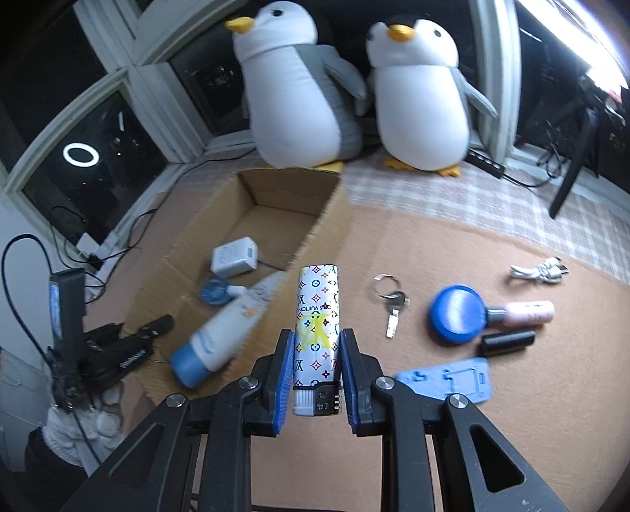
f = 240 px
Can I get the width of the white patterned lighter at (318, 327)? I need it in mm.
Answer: 21mm
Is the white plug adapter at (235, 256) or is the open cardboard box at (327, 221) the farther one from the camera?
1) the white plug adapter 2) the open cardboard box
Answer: 1
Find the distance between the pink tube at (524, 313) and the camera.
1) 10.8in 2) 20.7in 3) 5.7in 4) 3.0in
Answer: 3
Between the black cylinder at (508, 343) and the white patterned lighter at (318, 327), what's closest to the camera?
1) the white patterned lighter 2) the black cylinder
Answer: 1
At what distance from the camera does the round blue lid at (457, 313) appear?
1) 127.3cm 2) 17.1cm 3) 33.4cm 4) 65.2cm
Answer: 2
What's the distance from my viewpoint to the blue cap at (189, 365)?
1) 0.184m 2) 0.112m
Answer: 1
